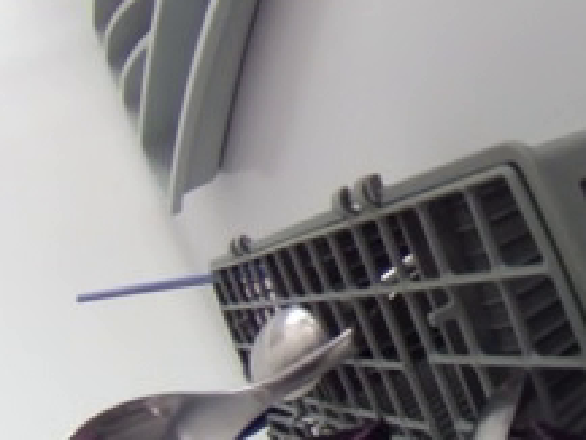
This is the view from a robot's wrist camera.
1. Range to pixel (554,252)? Round it.
4 inches
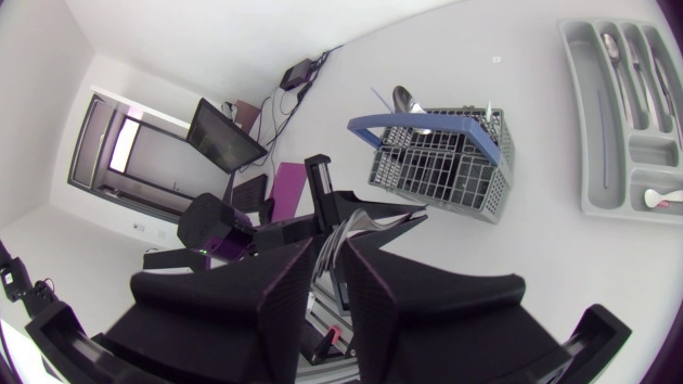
2. Range to pixel (475,242)? Round it.
15 inches
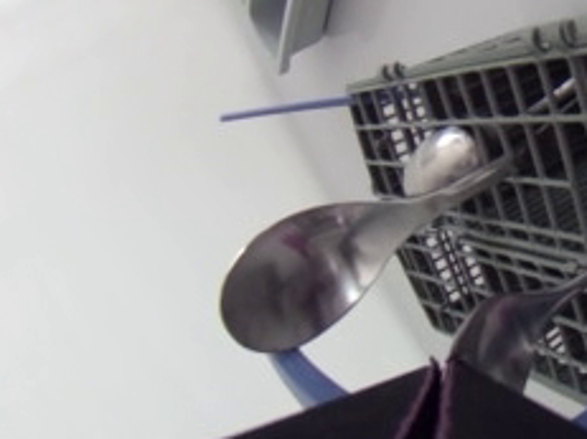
3. Range to pixel (529,92)? Round it.
7 inches
